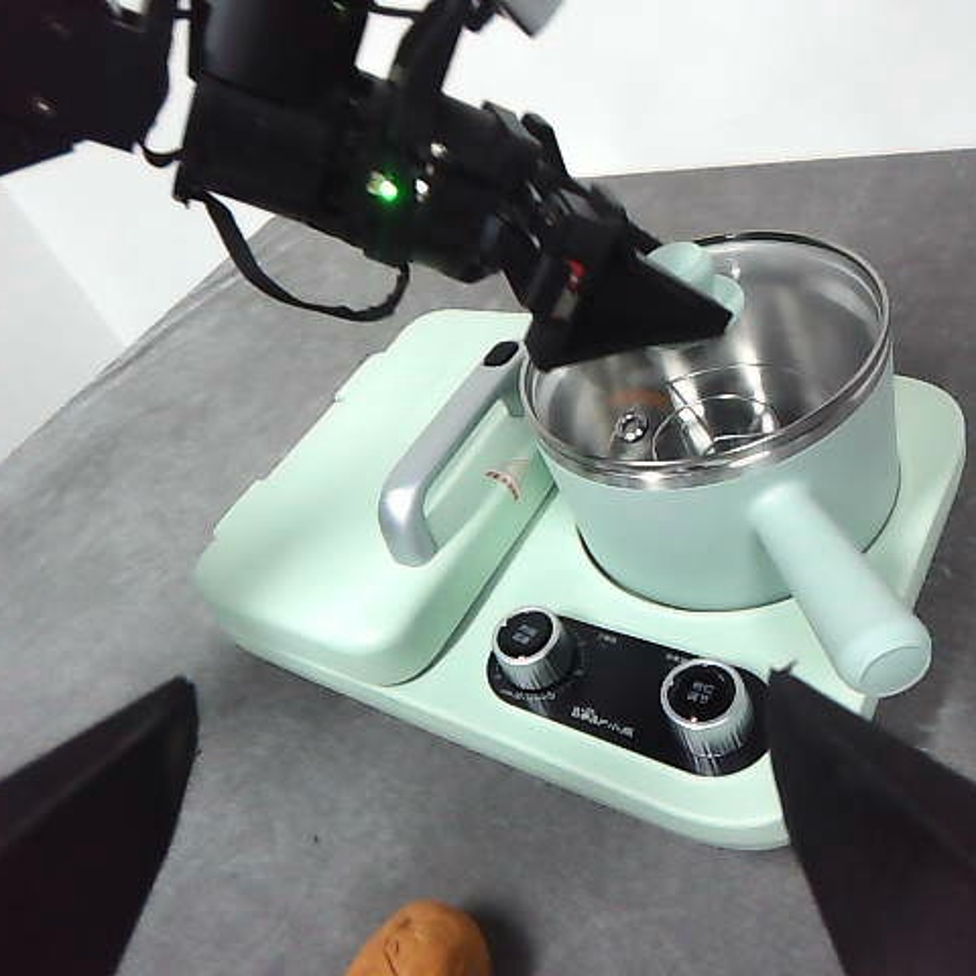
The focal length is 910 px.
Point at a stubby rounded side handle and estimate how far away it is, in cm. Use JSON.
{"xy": [877, 645], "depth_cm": 29.5}
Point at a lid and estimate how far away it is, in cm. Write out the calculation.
Pixel: (647, 421)
Opposite edges: (580, 472), (863, 263)
Span in the image = √((863 − 580)² + (472 − 263)²) = 352 px
Physical span ≈ 15.2 cm
Distance = focal length × physical span / span in the image = 910 × 15.2 / 352 = 39.3 cm
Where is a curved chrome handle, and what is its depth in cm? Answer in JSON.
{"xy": [403, 519], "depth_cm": 43.4}
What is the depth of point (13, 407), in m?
1.599
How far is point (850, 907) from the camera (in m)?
0.098
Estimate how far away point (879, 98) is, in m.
0.691
